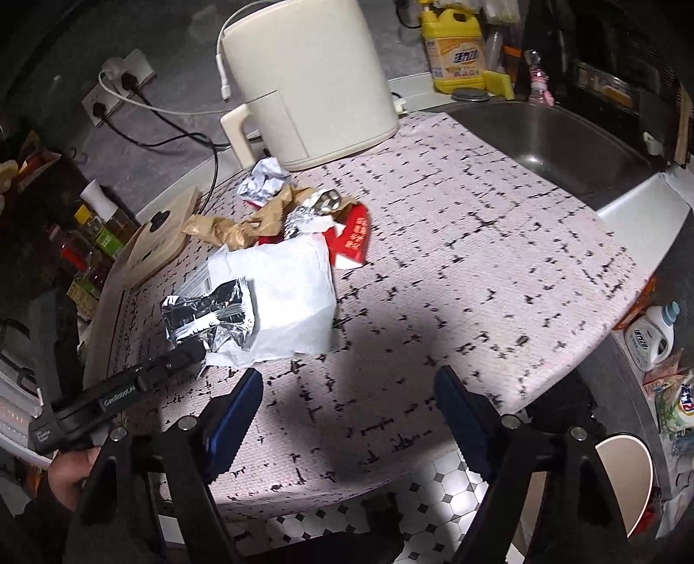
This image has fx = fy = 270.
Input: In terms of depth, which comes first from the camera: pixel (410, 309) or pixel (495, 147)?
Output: pixel (410, 309)
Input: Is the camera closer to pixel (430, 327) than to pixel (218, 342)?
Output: yes
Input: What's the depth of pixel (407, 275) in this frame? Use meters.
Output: approximately 0.209 m
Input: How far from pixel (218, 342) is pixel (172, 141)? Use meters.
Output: approximately 0.494 m
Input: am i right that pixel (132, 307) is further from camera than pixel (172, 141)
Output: no
